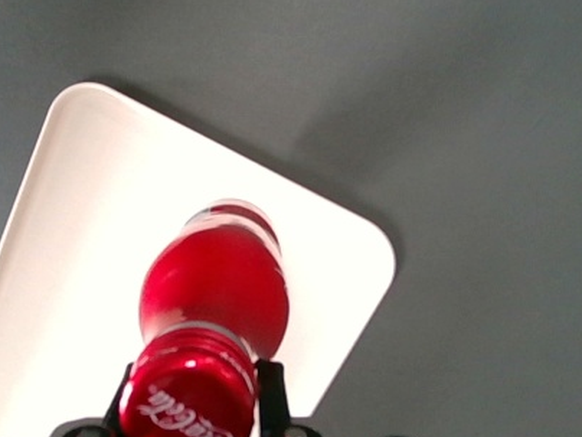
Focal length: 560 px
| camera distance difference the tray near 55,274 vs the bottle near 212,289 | 0.25 m |
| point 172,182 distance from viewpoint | 0.39 m |
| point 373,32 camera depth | 0.36 m |
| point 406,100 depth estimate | 0.37 m |
